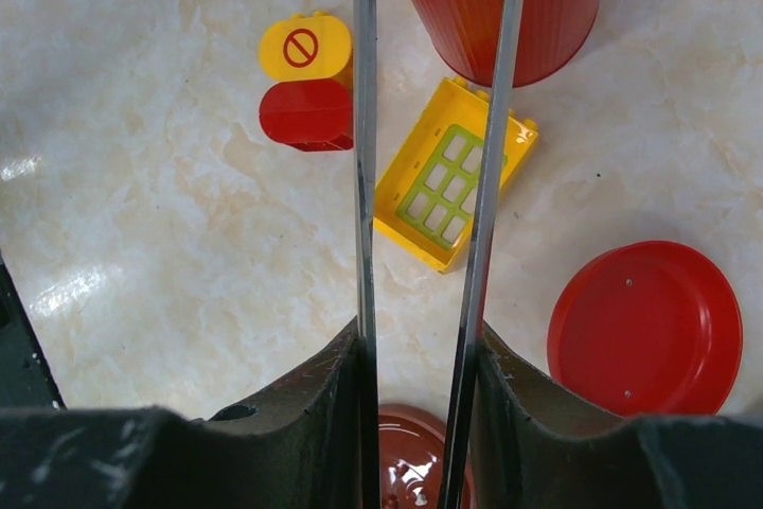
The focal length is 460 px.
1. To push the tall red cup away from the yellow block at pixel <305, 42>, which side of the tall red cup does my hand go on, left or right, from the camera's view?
left
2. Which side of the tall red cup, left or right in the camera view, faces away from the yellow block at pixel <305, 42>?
right
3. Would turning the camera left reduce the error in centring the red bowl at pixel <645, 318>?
no
